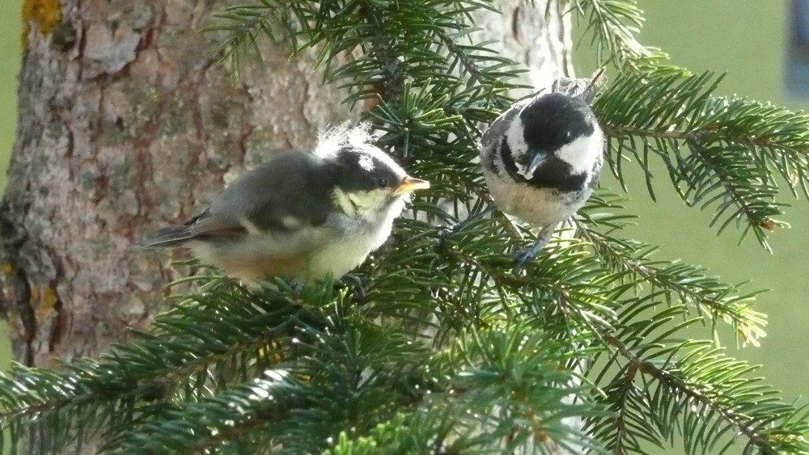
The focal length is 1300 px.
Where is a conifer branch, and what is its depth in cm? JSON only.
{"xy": [680, 283], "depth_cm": 42.9}
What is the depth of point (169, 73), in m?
0.507
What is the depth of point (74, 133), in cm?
50.6
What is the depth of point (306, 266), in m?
0.443
